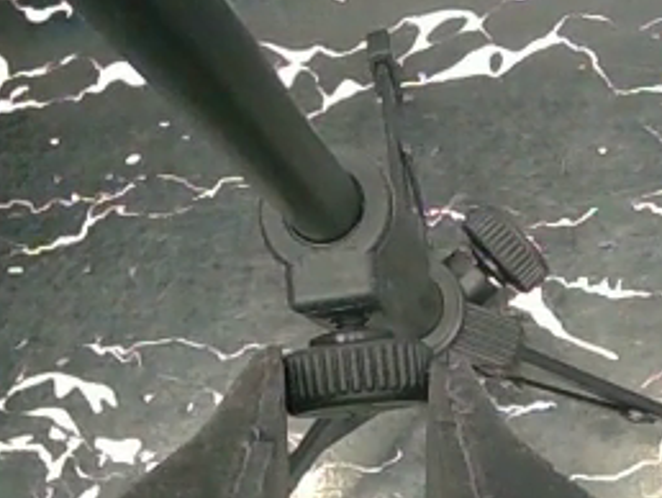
How far back is the point at (83, 57) relative to the point at (573, 252), as seen by the camera? Reply in plain English.
Around 5.7 cm deeper.

What distance separates the point at (19, 34) from the camera? Reply in plain English.
About 35.7 cm from the camera.

How far from the camera would you say the point at (127, 98) is? Reply in plain English.
34.0 cm from the camera.

How far is the point at (365, 134) from me, looking through this camera? Reply in plain English.
The camera is 31.6 cm from the point at (365, 134).

At what distance from the camera does the point at (570, 134) appear? Reply in plain English.
I'd estimate 30.1 cm.

For this image, determine the depth of the point at (39, 101). Reply in plain English.
I'd estimate 34.8 cm.

How far do you reckon the point at (573, 252) is from the point at (570, 134)? Reply in plain English.
3.7 cm

